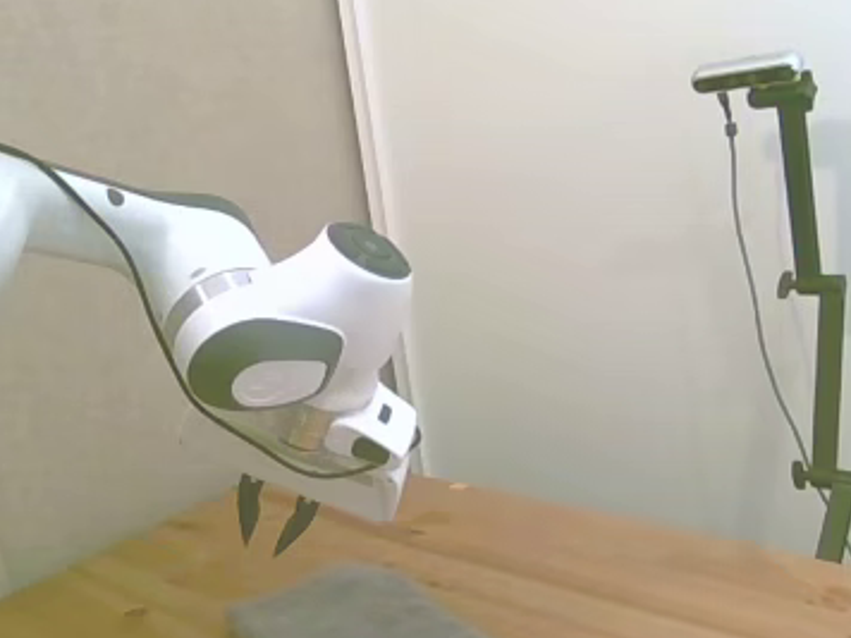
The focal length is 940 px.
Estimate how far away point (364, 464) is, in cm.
77.2
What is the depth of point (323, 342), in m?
0.659
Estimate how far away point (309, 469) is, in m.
0.798
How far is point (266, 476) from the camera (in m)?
0.812
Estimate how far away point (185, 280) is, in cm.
65.5
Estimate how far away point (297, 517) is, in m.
0.843
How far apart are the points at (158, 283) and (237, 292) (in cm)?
7.1
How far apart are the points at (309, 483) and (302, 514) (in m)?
0.047
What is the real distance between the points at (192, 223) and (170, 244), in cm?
2.3
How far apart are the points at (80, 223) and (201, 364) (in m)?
0.125
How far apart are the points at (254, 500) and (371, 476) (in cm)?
12.1
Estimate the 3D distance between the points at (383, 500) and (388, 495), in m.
0.010
